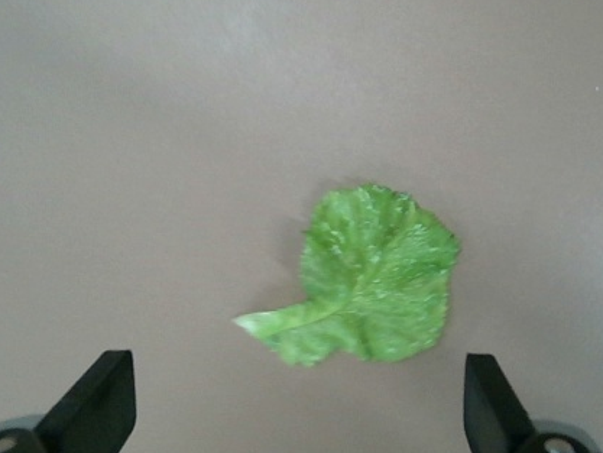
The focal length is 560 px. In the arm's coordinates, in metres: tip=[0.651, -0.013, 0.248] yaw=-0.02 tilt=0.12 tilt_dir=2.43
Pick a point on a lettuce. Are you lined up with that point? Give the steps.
Lettuce: pixel (379, 256)
Where the gripper would land: (352, 255)
Offset right in the picture ≈ 0.019 m
Offset up in the picture ≈ -0.001 m
Picture right, in the arm's axes = (cos(yaw), sin(yaw)) = (cos(-0.02), sin(-0.02)) = (1.000, -0.020)
Picture up, in the arm's axes = (-sin(yaw), cos(yaw)) = (0.020, 1.000)
Move = offset right × picture right + offset up × picture up = 0.019 × (1.000, -0.020) + (-0.001) × (0.020, 1.000) = (0.019, -0.001) m
Goal = tip + move = (0.651, -0.013) + (0.019, -0.001) = (0.670, -0.014) m
Distance to move = √(0.019² + (-0.001)²) = 0.019 m
Lined up (within 0.02 m)? 0.019 < 0.02, so yes
